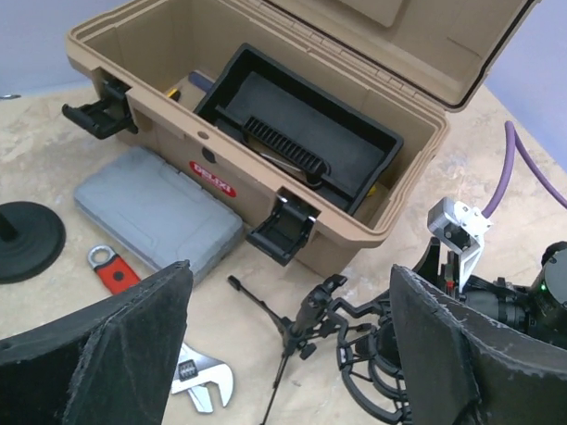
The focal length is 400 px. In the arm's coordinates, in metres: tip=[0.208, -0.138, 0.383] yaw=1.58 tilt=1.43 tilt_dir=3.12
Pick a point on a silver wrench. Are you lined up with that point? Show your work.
Silver wrench: at (201, 369)
Going straight down, the gripper lands at: (247, 406)
Error right in the image ≈ -0.056 m
Error up in the image ≈ 0.036 m
Image right, in the arm's axes = (cos(yaw), sin(yaw)) = (cos(1.58), sin(1.58)) = (-0.009, 1.000)
Image up, in the arm's axes = (-sin(yaw), cos(yaw)) = (-1.000, -0.009)
Move = error right × image right + error up × image up = -0.056 × (-0.009, 1.000) + 0.036 × (-1.000, -0.009) = (-0.035, -0.056) m
Target = tip + move = (0.208, -0.138) + (-0.035, -0.056) = (0.173, -0.194) m
Distance to move = √((-0.035)² + (-0.056)²) = 0.066 m
Lined up (within 0.02 m)? 0.066 ≥ 0.02, so no
